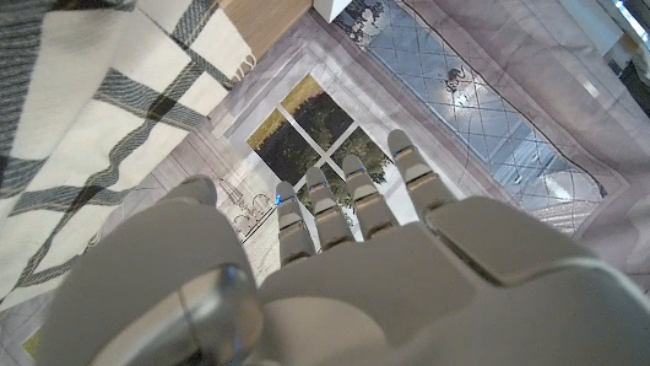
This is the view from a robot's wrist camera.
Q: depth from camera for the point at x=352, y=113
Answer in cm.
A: ~50.7 centimeters
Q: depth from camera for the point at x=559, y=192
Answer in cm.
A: ~50.7 centimeters
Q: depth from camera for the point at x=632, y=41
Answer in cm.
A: ~137.5 centimeters
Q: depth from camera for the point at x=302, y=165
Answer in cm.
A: ~49.9 centimeters
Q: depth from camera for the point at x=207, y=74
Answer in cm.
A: ~39.2 centimeters
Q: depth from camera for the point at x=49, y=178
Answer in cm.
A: ~28.9 centimeters
